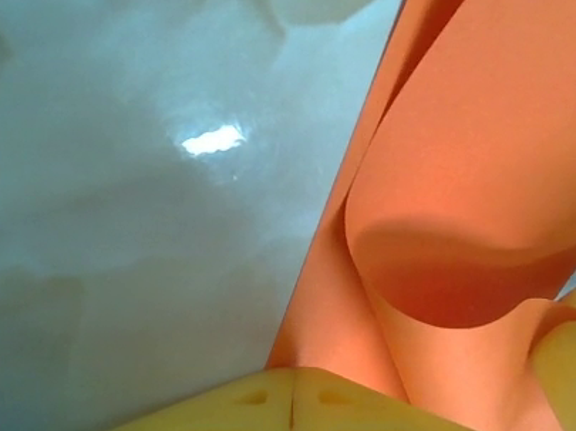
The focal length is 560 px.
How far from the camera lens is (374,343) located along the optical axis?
104 millimetres

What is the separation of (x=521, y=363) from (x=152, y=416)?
2.48 inches

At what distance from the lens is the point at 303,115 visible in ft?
0.22

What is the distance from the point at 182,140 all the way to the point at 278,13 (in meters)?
0.02

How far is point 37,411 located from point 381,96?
57 mm

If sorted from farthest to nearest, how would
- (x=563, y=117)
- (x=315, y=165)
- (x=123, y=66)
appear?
(x=563, y=117) > (x=315, y=165) > (x=123, y=66)

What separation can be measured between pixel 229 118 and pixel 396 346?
0.179 ft

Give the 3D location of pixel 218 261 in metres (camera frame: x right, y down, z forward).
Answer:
(-0.009, 0.006, 0.070)

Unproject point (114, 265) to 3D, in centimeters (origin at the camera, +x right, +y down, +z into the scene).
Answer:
(-1.9, 0.5, 6.1)

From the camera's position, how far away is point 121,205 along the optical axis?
0.189 feet

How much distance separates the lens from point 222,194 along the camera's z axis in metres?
0.07

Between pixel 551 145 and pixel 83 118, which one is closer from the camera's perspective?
pixel 83 118

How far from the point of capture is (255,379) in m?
0.09

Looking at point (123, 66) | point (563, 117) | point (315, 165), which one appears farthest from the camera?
point (563, 117)

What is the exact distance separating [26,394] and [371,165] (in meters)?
0.05

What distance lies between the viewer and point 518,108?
0.289ft

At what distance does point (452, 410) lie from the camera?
100 mm

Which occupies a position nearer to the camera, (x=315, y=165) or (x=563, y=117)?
(x=315, y=165)

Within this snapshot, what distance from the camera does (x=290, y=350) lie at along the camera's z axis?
0.296 ft

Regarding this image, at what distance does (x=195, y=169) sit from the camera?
6.1 cm

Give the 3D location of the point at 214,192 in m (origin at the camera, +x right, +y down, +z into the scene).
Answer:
(-0.008, -0.003, 0.064)
